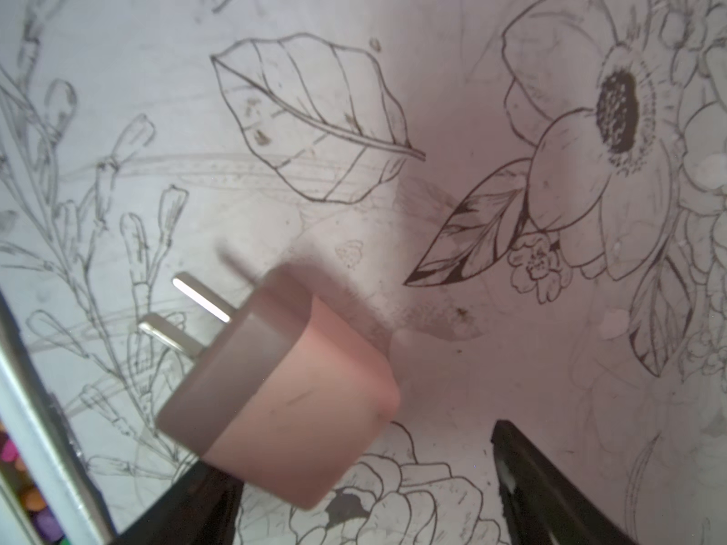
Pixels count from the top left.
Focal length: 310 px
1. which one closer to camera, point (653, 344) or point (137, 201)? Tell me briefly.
Going with point (137, 201).
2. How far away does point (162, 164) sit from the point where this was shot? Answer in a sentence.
Its depth is about 82 millimetres.
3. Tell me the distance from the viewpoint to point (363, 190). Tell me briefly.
Depth: 89 millimetres.
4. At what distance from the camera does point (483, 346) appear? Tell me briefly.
Roughly 104 millimetres from the viewpoint.
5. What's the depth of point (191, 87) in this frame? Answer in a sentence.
I'd estimate 79 millimetres.
